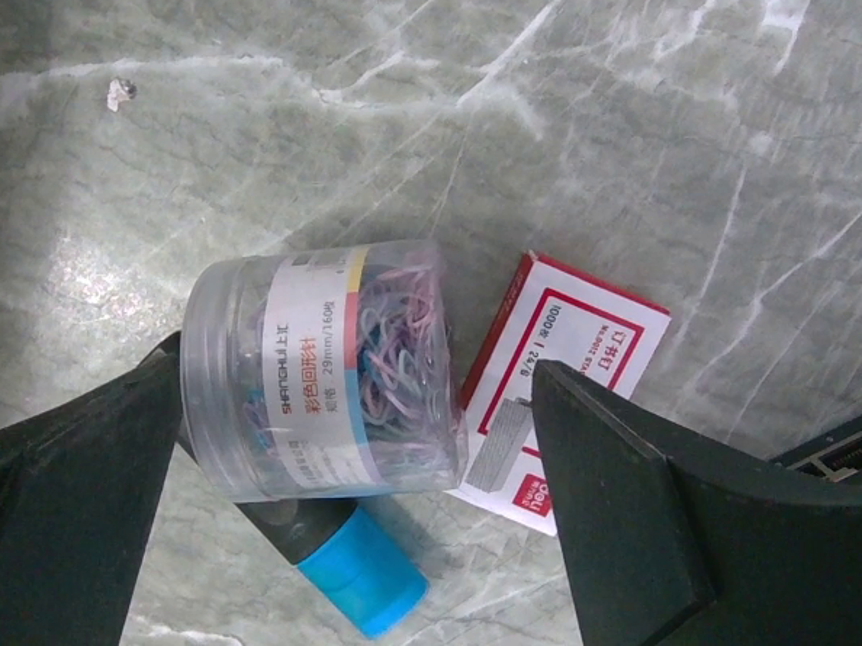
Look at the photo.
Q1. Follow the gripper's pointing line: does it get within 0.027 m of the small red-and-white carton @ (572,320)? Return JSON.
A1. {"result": false}

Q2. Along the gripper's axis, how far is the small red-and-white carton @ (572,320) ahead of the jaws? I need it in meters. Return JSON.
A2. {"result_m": 0.016}

